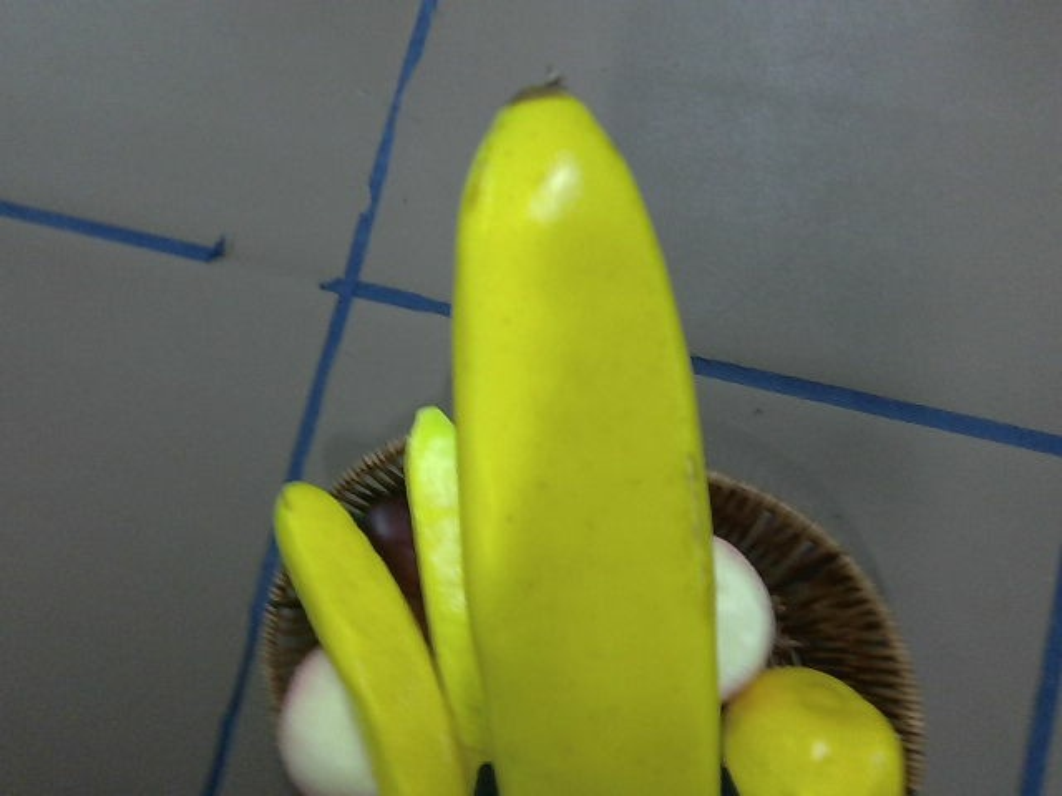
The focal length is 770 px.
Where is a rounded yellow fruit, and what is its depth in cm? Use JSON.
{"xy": [802, 737], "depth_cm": 31.0}
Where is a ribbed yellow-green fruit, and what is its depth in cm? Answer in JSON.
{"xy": [581, 460], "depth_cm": 11.7}
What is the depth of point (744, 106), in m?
0.427
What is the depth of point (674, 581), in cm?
11.8
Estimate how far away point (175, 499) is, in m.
0.454
